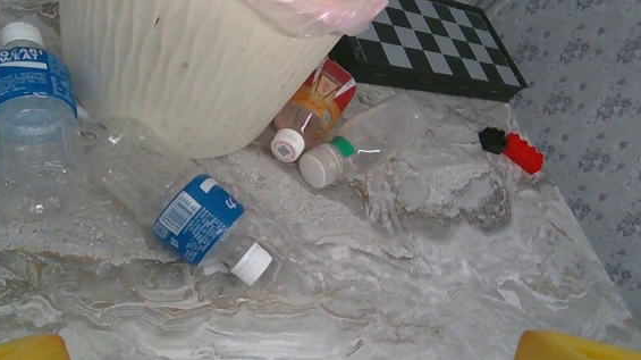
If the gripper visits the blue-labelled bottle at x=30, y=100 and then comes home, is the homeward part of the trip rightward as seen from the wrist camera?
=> Yes.
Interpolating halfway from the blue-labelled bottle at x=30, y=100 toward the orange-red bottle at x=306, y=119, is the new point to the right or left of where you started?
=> Right.
